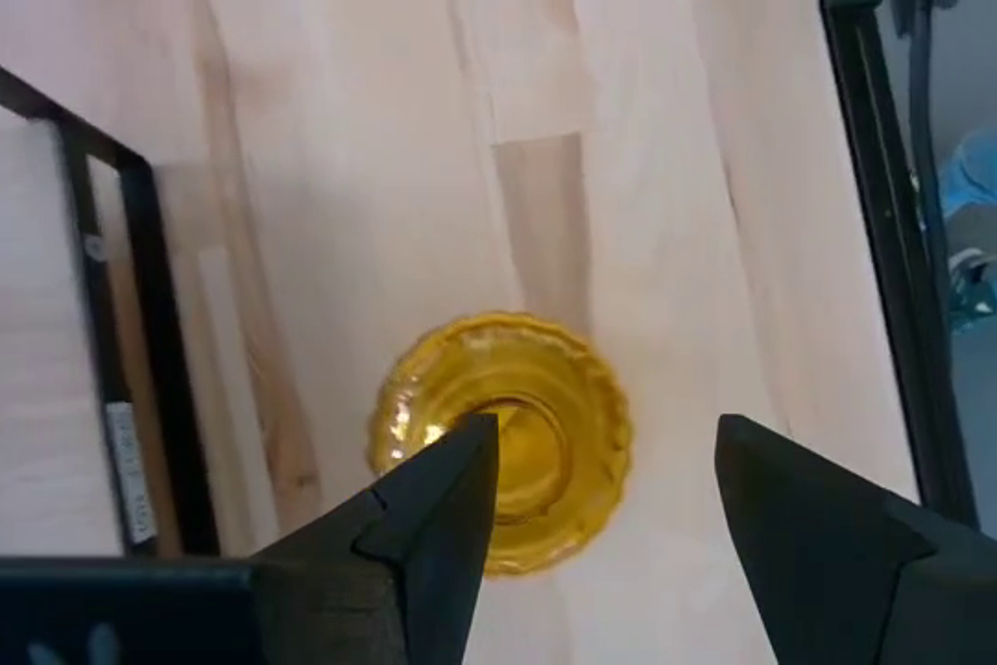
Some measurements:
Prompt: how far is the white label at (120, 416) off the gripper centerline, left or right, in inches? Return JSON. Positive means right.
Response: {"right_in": -4.9}

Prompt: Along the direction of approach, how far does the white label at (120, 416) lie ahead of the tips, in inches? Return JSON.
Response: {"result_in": 1.6}

